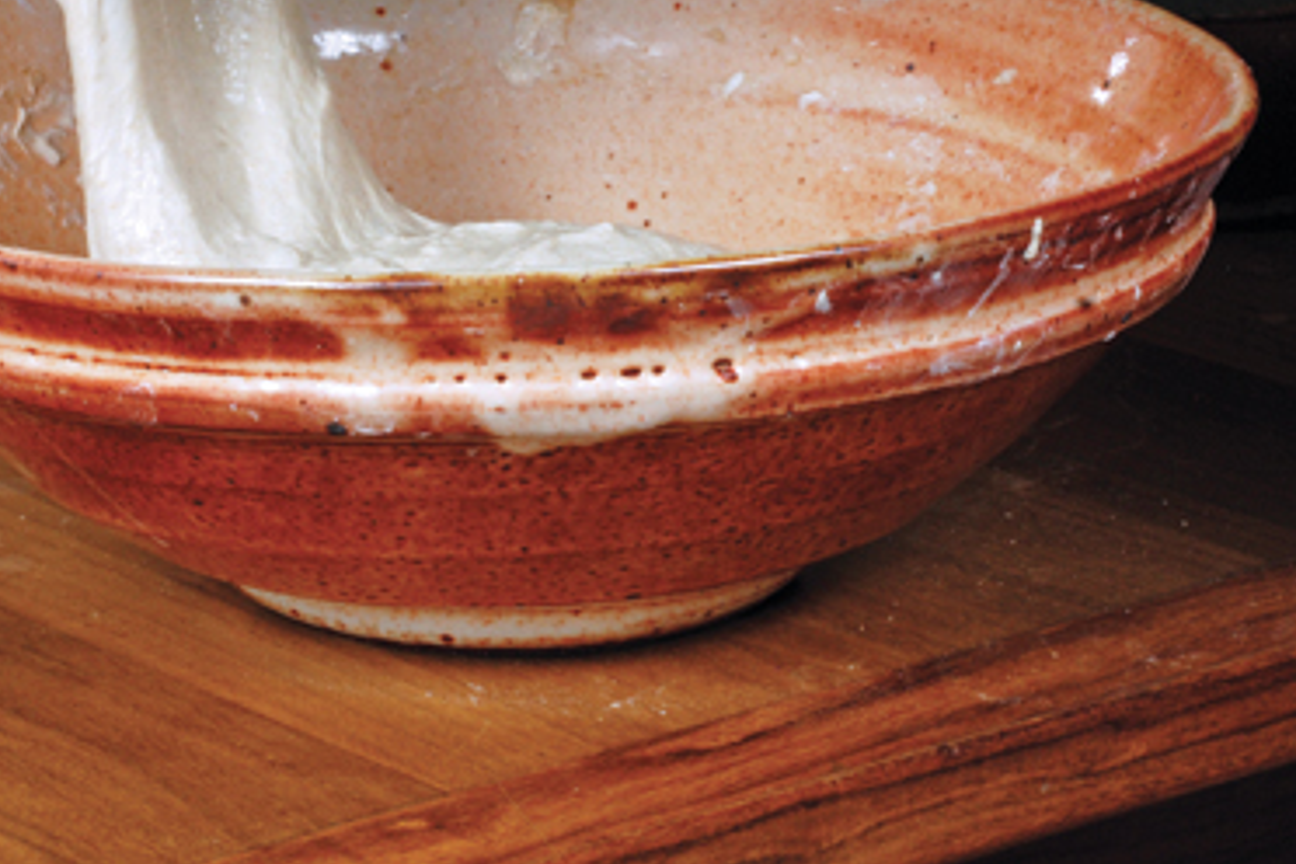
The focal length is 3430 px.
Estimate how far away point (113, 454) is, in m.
0.858
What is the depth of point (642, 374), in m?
0.805
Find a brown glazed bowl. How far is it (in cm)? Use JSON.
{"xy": [531, 388], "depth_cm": 80.5}
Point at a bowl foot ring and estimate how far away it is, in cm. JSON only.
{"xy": [527, 621], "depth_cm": 90.5}
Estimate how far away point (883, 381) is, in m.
0.822
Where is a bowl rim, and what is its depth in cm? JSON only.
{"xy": [256, 280], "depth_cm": 79.9}
